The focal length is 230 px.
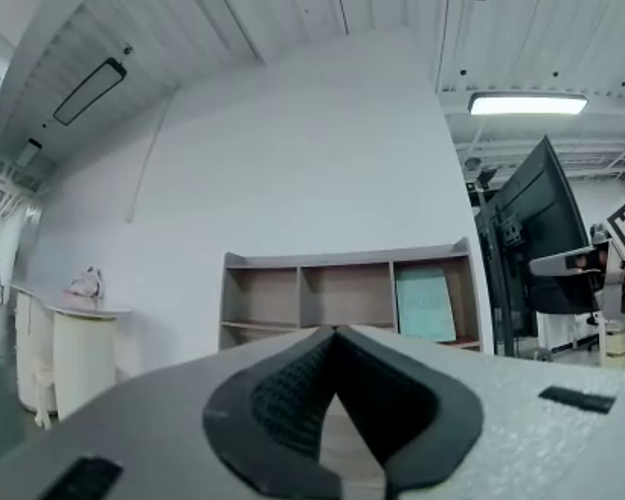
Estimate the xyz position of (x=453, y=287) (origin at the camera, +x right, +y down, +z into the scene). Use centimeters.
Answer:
(49.6, 14.6, 74.0)

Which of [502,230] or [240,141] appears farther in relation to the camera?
[240,141]

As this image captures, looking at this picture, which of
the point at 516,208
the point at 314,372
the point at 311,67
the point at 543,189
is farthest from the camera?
the point at 311,67

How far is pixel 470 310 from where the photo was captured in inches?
25.68

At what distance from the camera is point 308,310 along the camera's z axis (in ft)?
2.694

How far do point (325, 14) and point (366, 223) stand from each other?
4.916 feet

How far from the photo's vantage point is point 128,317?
1.186m

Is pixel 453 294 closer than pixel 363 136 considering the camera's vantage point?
Yes

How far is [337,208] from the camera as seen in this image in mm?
936

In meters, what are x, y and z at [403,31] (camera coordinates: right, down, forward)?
(0.612, -1.491, 1.083)

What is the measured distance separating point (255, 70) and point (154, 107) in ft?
3.673

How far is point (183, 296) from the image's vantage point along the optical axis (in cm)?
108.6

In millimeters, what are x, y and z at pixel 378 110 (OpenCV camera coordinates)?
(327, -691, 983)

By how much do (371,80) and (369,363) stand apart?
4.614 feet

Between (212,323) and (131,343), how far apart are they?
0.647m

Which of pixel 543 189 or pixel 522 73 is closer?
pixel 543 189

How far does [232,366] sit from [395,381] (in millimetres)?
58

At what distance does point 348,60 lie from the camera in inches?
44.44

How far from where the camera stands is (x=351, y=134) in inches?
39.17

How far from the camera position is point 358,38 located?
116.2 centimetres

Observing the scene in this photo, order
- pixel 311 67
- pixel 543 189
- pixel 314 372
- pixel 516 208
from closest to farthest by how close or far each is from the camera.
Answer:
pixel 314 372, pixel 543 189, pixel 516 208, pixel 311 67

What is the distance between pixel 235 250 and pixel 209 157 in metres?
0.639

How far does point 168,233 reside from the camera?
1.209 meters
